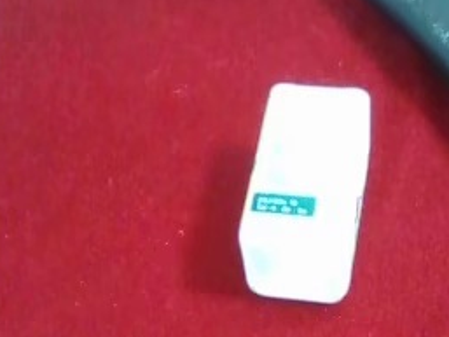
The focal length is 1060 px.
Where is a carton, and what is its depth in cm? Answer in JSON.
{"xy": [304, 192], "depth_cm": 40.1}
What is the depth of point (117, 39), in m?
0.511
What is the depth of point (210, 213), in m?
0.451
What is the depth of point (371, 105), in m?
0.479
